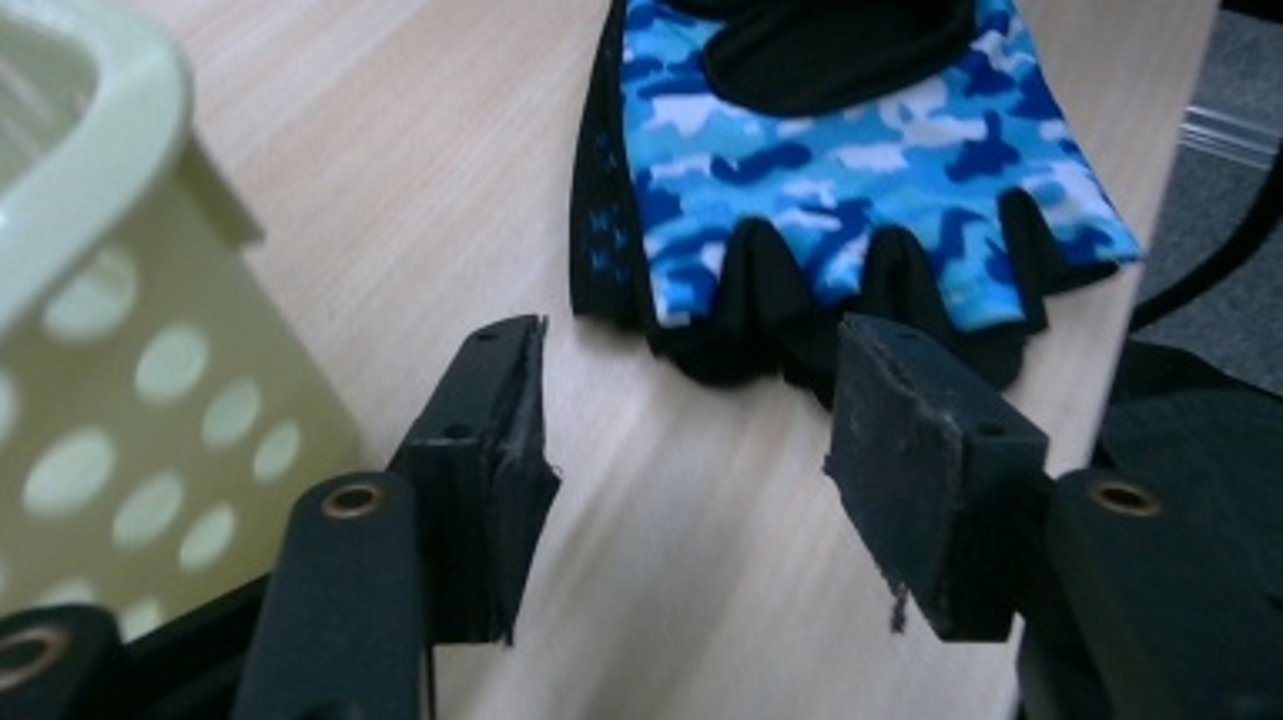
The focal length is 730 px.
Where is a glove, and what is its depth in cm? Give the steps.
Pixel: (832, 165)
Edge pixels: (577, 159), (1083, 159)
Apparent size = 1083 - 577 = 506 px
Real size: about 10.0 cm
Depth = focal length * real size / apparent size = 730 * 10.0 / 506 = 14.4 cm
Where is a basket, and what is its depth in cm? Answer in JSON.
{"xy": [139, 423], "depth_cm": 8.3}
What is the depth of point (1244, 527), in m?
0.20
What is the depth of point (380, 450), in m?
0.14
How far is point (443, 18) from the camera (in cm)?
20.0
